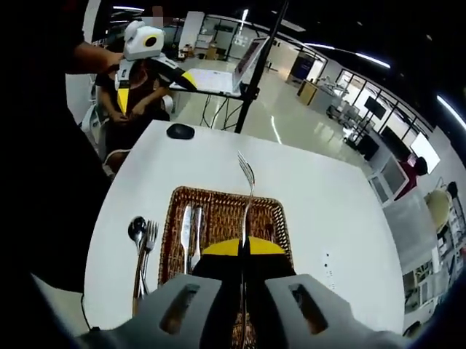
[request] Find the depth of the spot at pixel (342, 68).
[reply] about 414.7 cm
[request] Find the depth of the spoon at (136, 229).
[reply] about 25.2 cm
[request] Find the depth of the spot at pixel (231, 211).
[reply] about 35.9 cm
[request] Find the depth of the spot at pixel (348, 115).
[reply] about 427.1 cm
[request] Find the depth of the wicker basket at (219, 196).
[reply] about 34.0 cm
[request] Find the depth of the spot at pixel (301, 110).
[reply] about 395.4 cm
